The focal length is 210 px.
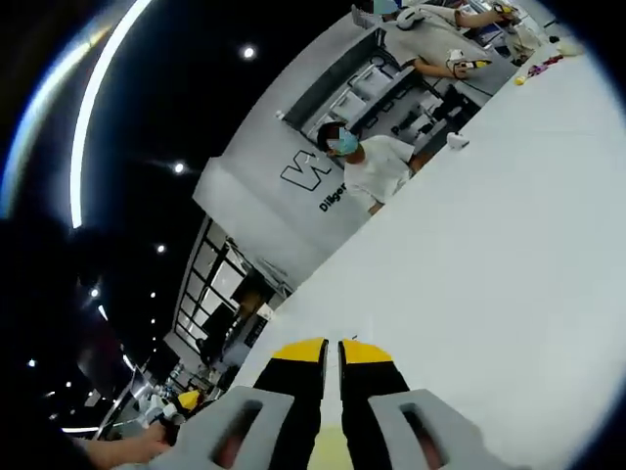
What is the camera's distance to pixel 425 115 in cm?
161.3

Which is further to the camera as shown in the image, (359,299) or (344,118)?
(344,118)

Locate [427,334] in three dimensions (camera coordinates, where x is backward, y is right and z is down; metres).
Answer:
(-0.186, 0.112, 0.097)

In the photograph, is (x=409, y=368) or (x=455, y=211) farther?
(x=455, y=211)

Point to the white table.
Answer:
(509, 225)

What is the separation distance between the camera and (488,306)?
0.140 meters

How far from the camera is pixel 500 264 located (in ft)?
0.508

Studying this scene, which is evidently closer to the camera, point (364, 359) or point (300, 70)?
point (364, 359)

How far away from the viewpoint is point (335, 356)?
0.299 metres

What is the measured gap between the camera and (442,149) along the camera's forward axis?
61.8 centimetres

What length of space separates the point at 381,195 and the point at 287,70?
2.225 m

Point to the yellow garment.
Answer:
(329, 452)

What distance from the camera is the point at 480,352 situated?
4.53 inches

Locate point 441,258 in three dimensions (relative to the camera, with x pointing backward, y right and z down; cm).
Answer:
(-26.1, 16.8, 2.0)

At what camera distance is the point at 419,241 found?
1.153ft

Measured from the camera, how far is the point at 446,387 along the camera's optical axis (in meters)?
0.118

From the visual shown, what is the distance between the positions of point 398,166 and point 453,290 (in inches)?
45.48

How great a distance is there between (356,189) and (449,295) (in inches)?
47.06

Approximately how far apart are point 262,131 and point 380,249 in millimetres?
2450
